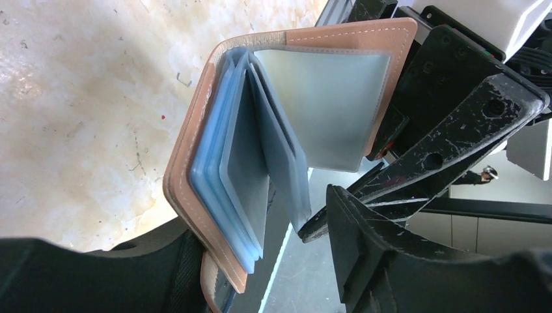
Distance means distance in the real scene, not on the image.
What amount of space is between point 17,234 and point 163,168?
0.304ft

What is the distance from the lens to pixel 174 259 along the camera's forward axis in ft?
0.235

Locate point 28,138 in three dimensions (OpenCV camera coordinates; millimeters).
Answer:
(-136, -10, 151)

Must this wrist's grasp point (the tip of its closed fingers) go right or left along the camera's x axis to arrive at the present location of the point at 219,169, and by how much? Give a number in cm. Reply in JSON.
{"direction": "left", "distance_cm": 1.7}

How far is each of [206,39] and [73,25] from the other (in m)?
0.111

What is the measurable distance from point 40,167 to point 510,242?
14.830 ft

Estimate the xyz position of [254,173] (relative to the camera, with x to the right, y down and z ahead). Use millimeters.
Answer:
(-11, 7, 117)

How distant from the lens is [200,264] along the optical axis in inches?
3.77

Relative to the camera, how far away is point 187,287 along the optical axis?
0.083 meters

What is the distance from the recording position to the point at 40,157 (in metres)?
0.155

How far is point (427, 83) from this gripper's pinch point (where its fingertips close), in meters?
0.100

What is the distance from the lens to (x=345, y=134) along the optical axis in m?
0.159

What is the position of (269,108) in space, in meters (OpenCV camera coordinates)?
(-0.004, -0.019, 0.112)

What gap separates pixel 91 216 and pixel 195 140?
143mm

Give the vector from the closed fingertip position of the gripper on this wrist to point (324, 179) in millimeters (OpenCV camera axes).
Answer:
(74, 19, 325)

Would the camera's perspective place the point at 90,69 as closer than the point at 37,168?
No

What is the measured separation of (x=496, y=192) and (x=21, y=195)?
4794mm

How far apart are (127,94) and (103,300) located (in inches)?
7.10

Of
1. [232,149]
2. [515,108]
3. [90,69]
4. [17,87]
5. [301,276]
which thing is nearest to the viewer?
[232,149]

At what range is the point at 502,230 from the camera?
11.345 ft

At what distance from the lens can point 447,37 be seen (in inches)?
5.38

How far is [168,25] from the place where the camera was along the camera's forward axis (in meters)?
0.224

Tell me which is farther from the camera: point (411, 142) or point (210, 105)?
point (411, 142)

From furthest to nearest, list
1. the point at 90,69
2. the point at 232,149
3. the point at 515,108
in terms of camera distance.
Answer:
the point at 90,69, the point at 515,108, the point at 232,149

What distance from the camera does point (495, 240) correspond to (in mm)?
3483

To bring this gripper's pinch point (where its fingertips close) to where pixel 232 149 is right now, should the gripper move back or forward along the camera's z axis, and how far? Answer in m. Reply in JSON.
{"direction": "back", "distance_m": 0.060}

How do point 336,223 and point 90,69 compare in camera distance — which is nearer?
point 336,223
